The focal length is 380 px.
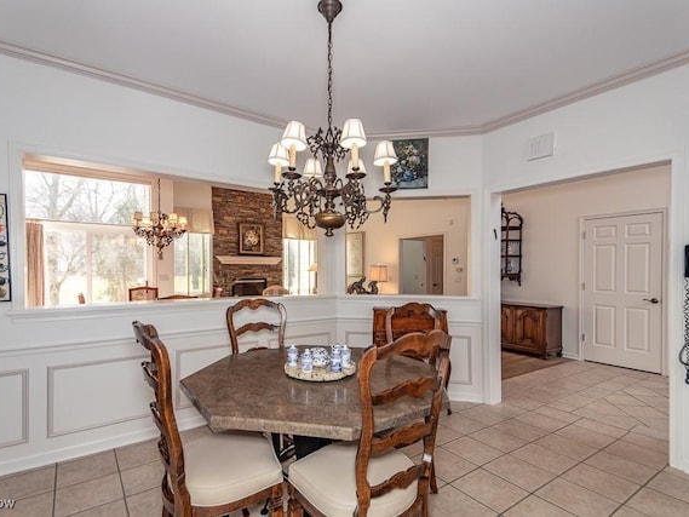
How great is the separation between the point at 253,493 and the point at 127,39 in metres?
2.57

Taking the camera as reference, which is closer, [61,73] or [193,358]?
[61,73]

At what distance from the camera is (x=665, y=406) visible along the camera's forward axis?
12.0 ft

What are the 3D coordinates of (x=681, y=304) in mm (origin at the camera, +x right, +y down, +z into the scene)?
(2177, 298, 2522)

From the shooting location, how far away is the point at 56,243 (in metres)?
5.97

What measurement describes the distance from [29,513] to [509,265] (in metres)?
6.22

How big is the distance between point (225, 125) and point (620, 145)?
308 centimetres

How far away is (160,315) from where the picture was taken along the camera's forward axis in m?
2.91

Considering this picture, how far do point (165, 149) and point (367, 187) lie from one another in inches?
76.1

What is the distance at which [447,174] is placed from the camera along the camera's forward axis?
3837 mm

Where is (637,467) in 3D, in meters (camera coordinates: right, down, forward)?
(1.91, 1.37, 2.54)

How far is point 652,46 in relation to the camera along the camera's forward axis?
7.90ft

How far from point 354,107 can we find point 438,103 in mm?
711

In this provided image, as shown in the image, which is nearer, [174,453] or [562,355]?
[174,453]

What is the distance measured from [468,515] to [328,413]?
3.79ft

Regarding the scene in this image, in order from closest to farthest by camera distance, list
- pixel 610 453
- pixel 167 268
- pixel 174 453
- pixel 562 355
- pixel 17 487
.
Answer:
pixel 174 453 → pixel 17 487 → pixel 610 453 → pixel 562 355 → pixel 167 268

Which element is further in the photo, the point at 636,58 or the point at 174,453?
the point at 636,58

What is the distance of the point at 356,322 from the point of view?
4016mm

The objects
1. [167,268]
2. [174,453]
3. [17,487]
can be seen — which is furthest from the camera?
[167,268]

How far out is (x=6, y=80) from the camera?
2353 millimetres

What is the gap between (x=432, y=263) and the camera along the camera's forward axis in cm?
835

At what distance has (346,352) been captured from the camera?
6.77 feet

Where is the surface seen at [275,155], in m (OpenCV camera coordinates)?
(-0.41, -0.61, 2.25)
